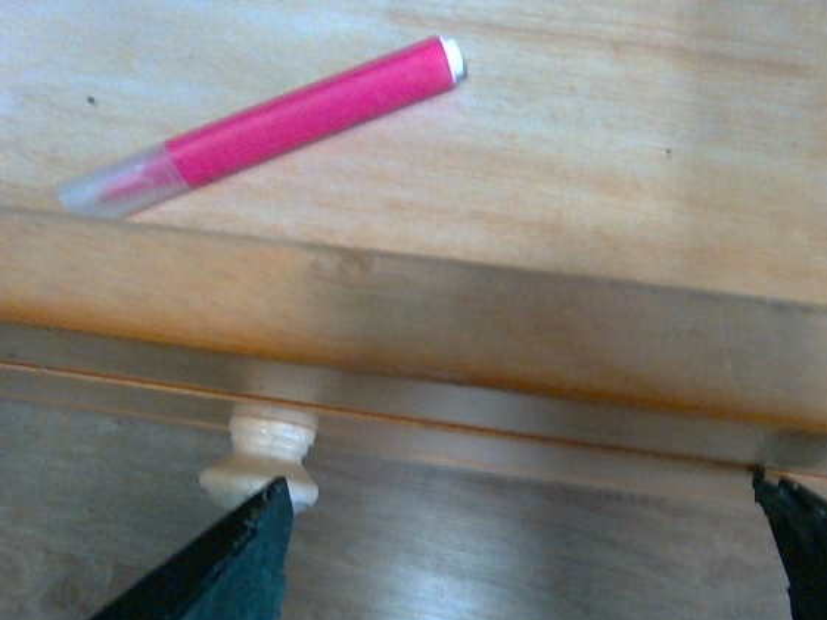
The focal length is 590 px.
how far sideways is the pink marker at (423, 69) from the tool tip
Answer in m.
0.024 m left
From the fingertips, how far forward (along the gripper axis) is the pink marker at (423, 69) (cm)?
12.9 cm
